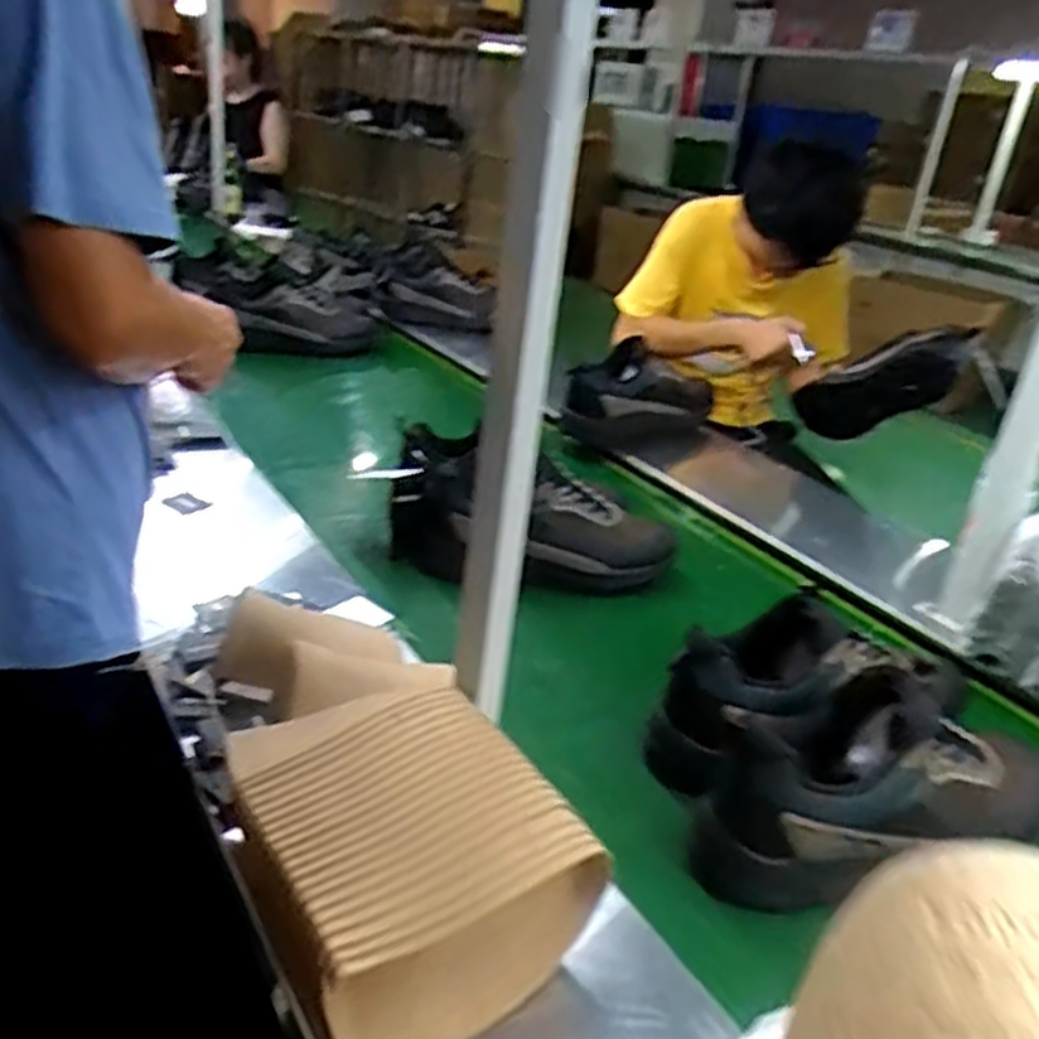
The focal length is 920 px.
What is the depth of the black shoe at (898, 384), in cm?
158.5
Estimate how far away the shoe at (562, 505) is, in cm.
111.8
